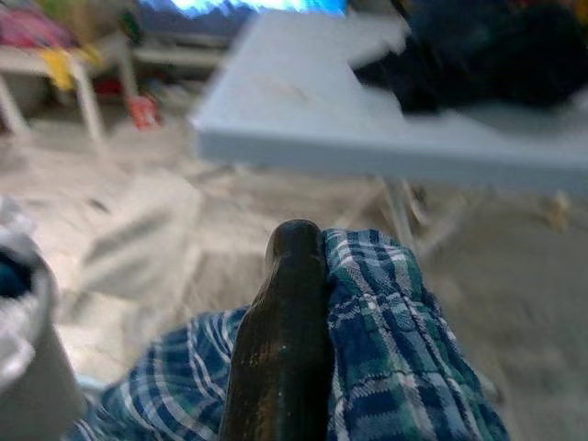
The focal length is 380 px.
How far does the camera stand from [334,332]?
64mm

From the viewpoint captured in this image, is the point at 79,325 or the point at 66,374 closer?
the point at 66,374

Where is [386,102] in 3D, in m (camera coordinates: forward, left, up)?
(0.495, -0.119, 0.157)

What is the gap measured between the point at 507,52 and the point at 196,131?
381mm

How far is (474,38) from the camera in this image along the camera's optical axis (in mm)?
424

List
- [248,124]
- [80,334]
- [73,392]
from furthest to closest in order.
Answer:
[80,334], [73,392], [248,124]

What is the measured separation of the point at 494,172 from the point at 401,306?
40.5 centimetres

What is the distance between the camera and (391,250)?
0.268 ft

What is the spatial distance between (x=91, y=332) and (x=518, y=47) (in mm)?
1070

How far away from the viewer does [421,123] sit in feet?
1.483

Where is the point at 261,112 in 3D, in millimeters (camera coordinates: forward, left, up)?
(431, 42, 125)

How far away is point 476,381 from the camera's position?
6.8 centimetres

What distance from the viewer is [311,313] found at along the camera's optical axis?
66 mm

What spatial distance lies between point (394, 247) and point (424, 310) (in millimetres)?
18

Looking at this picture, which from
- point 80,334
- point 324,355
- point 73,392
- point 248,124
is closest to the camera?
point 324,355

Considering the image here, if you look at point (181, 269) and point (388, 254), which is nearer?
point (388, 254)

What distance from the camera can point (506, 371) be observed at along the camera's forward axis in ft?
3.192

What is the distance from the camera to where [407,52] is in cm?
46.7

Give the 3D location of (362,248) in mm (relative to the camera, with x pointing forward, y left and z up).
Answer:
(82, -14, -6)

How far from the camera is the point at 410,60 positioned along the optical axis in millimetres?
462

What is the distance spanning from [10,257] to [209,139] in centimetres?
25.6

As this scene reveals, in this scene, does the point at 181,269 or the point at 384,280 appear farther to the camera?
the point at 181,269

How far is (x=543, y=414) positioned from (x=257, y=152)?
3.185 feet
